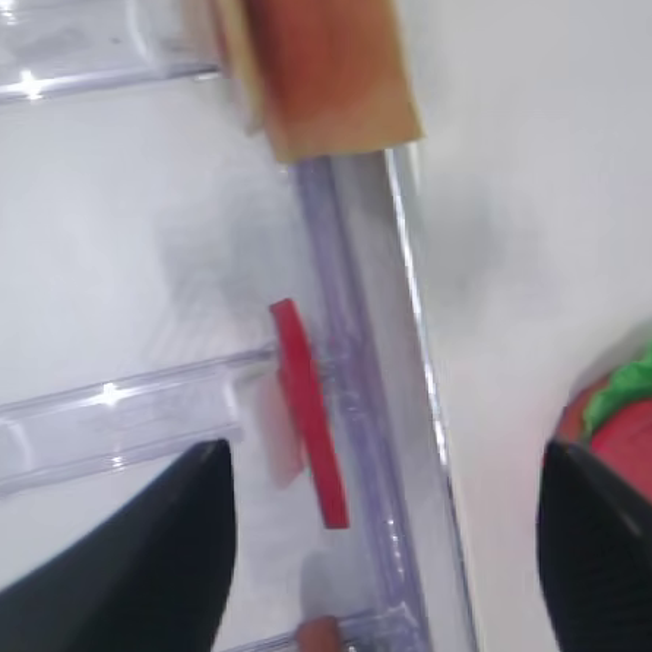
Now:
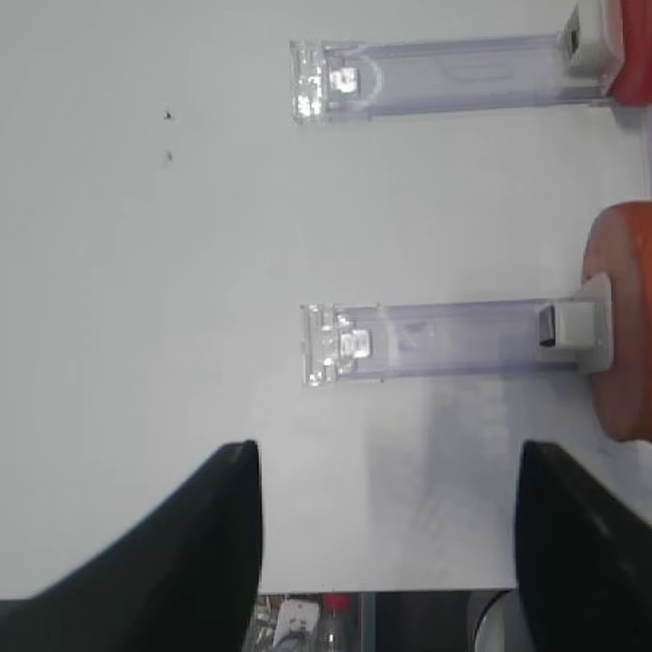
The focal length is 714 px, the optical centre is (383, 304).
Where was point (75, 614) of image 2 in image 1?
on the gripper
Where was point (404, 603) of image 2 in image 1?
out of view
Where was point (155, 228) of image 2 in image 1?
out of view
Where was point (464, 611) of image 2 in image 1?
out of view
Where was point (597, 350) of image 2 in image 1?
out of view
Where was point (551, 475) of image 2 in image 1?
on the gripper
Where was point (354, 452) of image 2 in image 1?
out of view
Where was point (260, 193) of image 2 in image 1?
out of view
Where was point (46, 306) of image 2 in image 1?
out of view
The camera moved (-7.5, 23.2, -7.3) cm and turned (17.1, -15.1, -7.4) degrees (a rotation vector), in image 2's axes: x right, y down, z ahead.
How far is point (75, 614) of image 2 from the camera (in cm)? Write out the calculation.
In image 1: it moves with the camera, so can't triangulate
Estimated depth ≈ 6.9 cm
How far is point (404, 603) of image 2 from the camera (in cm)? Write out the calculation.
In image 1: out of view, so can't triangulate
Estimated depth ≈ 32.3 cm
